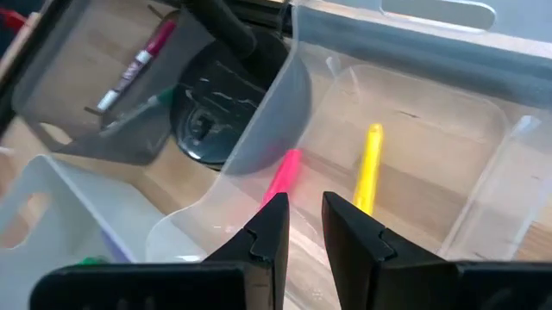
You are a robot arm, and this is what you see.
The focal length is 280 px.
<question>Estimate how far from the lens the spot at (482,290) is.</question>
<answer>3.6 cm.</answer>
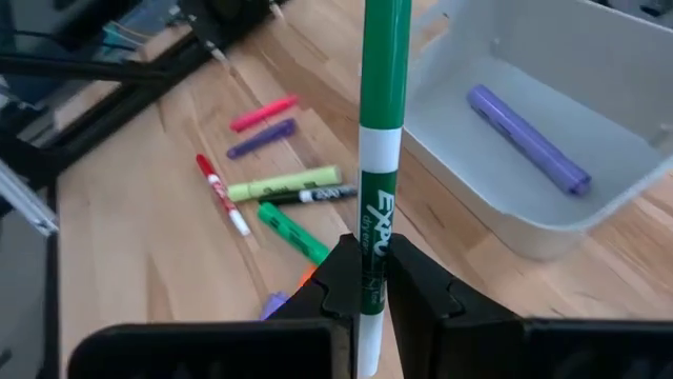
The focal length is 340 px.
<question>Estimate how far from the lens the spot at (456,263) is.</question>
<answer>25.3 cm.</answer>
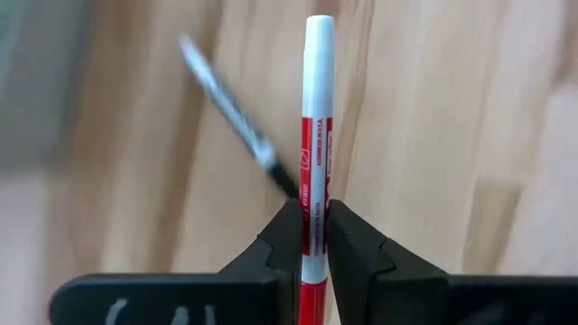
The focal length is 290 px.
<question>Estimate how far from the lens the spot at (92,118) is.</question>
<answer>18.2 cm.</answer>
